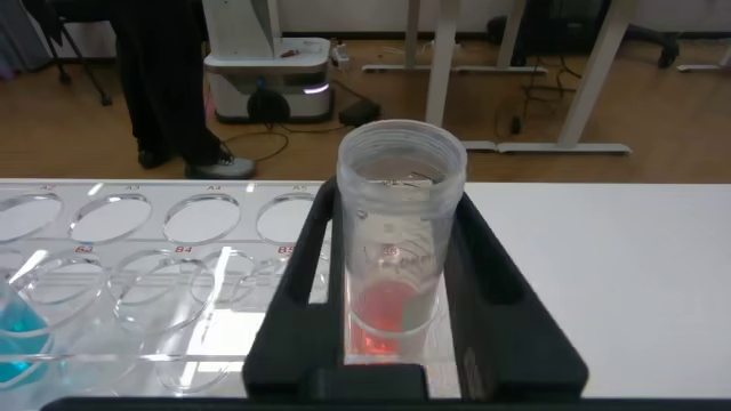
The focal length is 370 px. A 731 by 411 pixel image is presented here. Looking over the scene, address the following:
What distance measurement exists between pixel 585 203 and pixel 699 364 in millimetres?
112

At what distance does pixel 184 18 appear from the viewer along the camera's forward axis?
3.580 ft

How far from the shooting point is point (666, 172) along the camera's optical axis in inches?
59.60

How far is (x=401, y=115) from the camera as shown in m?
1.91

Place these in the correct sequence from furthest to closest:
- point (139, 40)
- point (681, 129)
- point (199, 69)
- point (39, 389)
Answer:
1. point (681, 129)
2. point (199, 69)
3. point (139, 40)
4. point (39, 389)

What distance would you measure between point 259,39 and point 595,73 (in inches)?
54.52

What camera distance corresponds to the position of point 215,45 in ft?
5.40

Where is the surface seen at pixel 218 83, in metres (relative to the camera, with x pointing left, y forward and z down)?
(0.653, 1.707, -0.560)

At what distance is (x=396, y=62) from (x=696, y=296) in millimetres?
2556

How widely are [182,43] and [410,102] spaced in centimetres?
122.8

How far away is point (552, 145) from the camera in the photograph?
1.62m

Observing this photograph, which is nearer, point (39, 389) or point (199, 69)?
point (39, 389)

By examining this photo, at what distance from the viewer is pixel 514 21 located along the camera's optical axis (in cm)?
218.7

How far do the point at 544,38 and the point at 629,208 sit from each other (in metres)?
2.82

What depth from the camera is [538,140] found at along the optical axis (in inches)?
67.43

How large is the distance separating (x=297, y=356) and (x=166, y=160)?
169.7 cm

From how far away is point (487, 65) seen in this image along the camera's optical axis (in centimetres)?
248.8

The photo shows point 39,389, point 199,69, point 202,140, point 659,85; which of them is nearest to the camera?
point 39,389

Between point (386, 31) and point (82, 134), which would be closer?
point (82, 134)

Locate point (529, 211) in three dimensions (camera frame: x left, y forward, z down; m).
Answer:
(-0.113, 0.245, 0.005)

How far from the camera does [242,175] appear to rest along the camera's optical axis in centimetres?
142.9

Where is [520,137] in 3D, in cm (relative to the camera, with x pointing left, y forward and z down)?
(-76.3, 174.1, -31.7)
